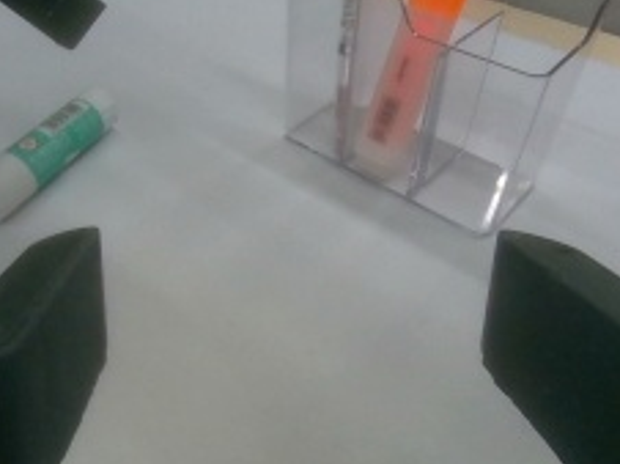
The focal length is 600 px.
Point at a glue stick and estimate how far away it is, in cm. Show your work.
Location: (34, 163)
Edges: (27, 136), (58, 175)
Apparent size = sqrt((58 - 27)^2 + (175 - 136)^2) = 50 px
True size: about 2.4 cm
Depth = focal length * true size / apparent size = 600 * 2.4 / 50 = 28.8 cm
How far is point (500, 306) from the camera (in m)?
0.092
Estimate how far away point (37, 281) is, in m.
0.081
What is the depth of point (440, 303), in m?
0.256
